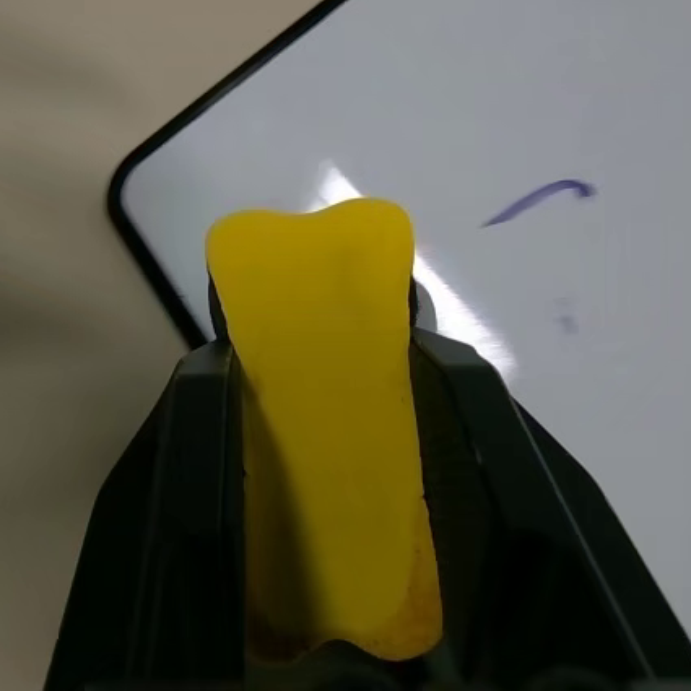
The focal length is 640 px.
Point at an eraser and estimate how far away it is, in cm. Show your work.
Location: (322, 400)
Opposite edges: (307, 214), (340, 637)
Size in the image = sqrt((340 - 307)^2 + (637 - 214)^2) = 424 px
True size ≈ 6.2 cm
Distance from the camera = focal length * true size / size in the image = 640 * 6.2 / 424 = 9.4 cm
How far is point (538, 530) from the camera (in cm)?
6.1
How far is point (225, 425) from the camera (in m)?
0.075
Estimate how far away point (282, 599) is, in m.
0.084
